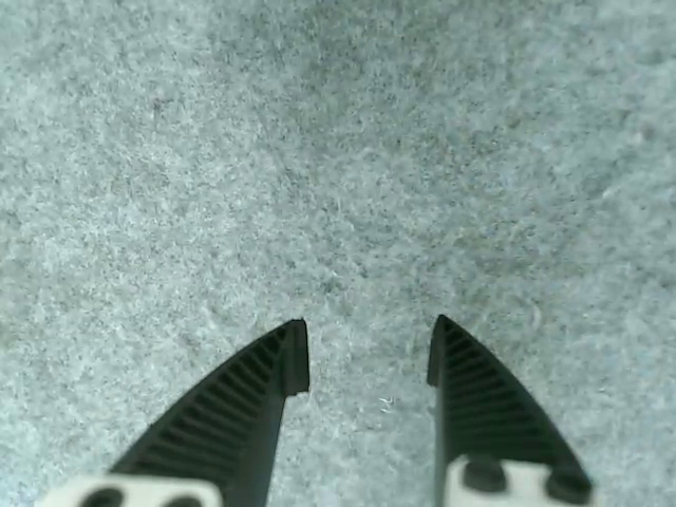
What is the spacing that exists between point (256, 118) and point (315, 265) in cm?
5.8

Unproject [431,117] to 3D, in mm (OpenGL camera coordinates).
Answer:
(33, 48, -166)

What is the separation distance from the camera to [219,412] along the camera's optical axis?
95 mm

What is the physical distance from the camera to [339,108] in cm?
16.5

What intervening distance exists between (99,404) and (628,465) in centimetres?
24.2

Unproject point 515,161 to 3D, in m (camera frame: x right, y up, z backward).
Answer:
(0.064, 0.034, -0.171)

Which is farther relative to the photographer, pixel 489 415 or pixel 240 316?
pixel 240 316

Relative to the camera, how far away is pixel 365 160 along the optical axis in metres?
0.171

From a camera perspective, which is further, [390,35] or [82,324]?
[82,324]

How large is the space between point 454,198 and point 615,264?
70mm

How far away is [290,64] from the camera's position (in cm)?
16.0

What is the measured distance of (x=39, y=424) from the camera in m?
0.211

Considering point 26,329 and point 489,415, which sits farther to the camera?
point 26,329

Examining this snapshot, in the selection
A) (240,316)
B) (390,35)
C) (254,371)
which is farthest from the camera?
(240,316)

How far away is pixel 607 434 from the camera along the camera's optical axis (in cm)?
21.6

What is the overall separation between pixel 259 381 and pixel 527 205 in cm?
12.2

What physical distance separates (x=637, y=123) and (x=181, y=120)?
0.159 m

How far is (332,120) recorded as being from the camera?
166 millimetres

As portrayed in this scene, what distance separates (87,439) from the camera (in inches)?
8.43

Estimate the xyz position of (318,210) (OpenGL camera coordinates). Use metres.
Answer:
(-0.007, 0.017, -0.177)

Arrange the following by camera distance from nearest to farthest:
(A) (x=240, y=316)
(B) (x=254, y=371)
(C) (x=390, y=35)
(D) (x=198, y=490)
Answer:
(D) (x=198, y=490) → (B) (x=254, y=371) → (C) (x=390, y=35) → (A) (x=240, y=316)

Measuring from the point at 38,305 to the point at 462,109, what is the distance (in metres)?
0.178

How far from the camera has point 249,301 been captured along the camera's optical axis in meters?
0.190
